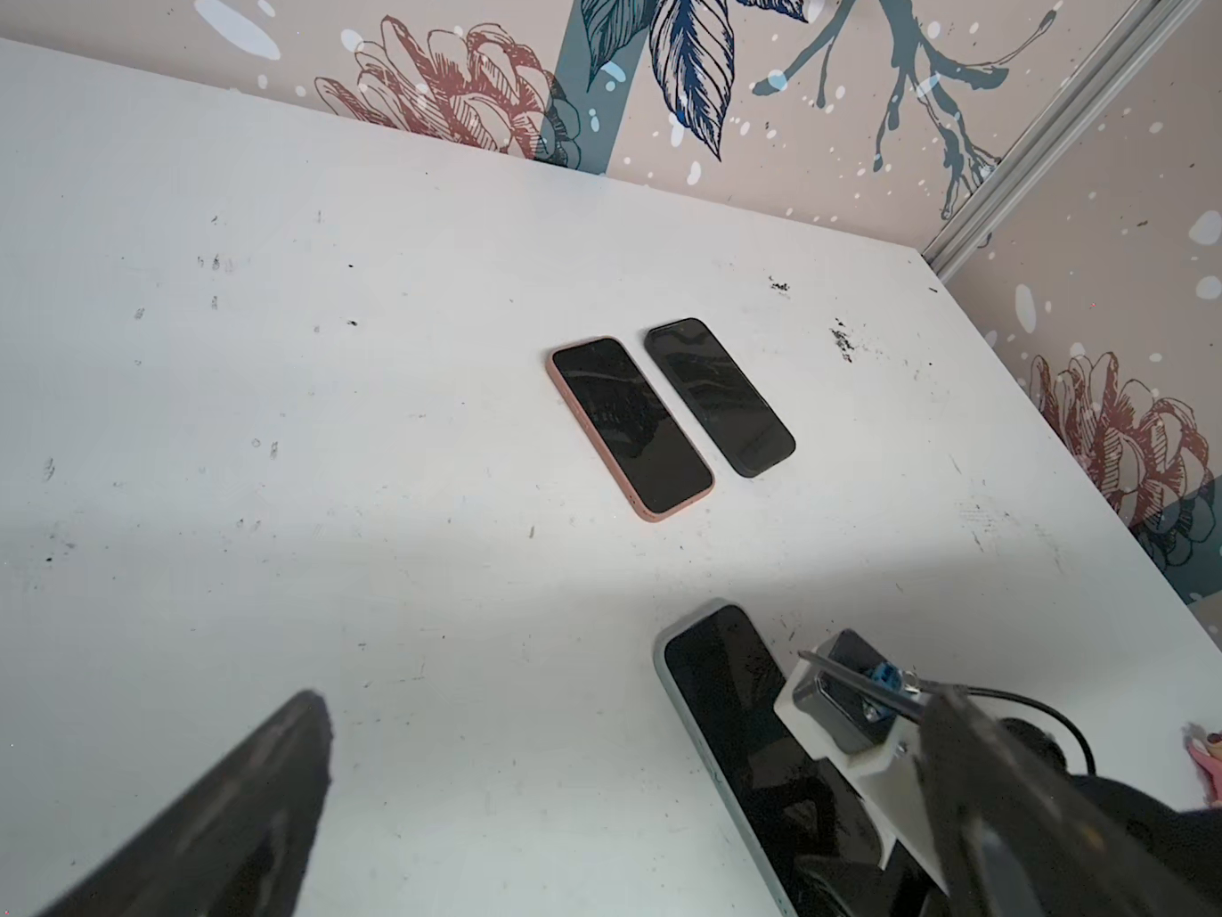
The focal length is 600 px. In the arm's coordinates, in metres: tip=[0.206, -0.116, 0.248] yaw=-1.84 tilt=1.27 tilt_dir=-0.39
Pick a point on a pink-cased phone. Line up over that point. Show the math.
Pink-cased phone: at (652, 516)
Spot straight below the gripper: (401, 907)
Offset right in the image ≈ 0.120 m
Offset up in the image ≈ 0.198 m
Image right, in the arm's axes = (cos(yaw), sin(yaw)) = (cos(-1.84), sin(-1.84)) = (-0.266, -0.964)
Image up, in the arm's axes = (-sin(yaw), cos(yaw)) = (0.964, -0.266)
Move = offset right × image right + offset up × image up = 0.120 × (-0.266, -0.964) + 0.198 × (0.964, -0.266) = (0.159, -0.168) m
New position = tip + move = (0.206, -0.116) + (0.159, -0.168) = (0.365, -0.284) m
Distance to move = √(0.159² + (-0.168)²) = 0.231 m
Already lined up (within 0.02 m)? 0.231 ≥ 0.02, so no
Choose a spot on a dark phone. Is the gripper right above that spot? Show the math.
Dark phone: at (800, 806)
Spot straight below the gripper: (401, 907)
Offset right in the image ≈ 0.203 m
Offset up in the image ≈ 0.046 m
Image right, in the arm's axes = (cos(yaw), sin(yaw)) = (cos(-1.84), sin(-1.84)) = (-0.266, -0.964)
Image up, in the arm's axes = (-sin(yaw), cos(yaw)) = (0.964, -0.266)
Move = offset right × image right + offset up × image up = 0.203 × (-0.266, -0.964) + 0.046 × (0.964, -0.266) = (-0.010, -0.208) m
New position = tip + move = (0.206, -0.116) + (-0.010, -0.208) = (0.196, -0.324) m
Distance to move = √((-0.010)² + (-0.208)²) = 0.208 m
Lined up (within 0.02 m)? 0.208 ≥ 0.02, so no
